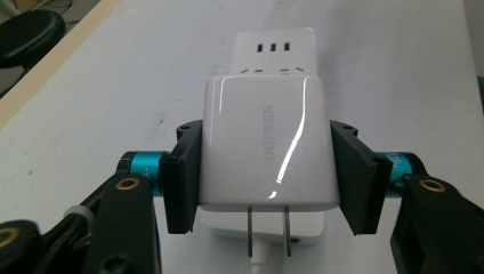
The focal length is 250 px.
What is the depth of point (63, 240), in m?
0.062
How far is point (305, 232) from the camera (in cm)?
16.1
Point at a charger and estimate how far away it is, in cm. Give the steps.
Location: (267, 171)
Edge pixels: (203, 141), (330, 133)
Size in the image = √((330 − 203)² + (141 − 133)²) = 127 px
Actual size ≈ 4.9 cm
Depth = focal length × actual size / size in the image = 250 × 4.9 / 127 = 9.6 cm
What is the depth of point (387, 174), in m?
0.071
